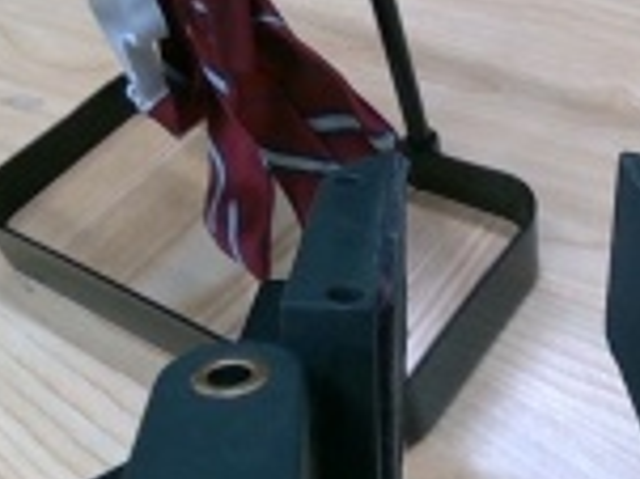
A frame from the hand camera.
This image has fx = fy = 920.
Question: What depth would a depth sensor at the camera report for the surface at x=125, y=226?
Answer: 14.1 in

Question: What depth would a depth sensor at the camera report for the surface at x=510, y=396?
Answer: 10.8 in

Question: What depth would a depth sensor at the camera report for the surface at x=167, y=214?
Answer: 14.1 in

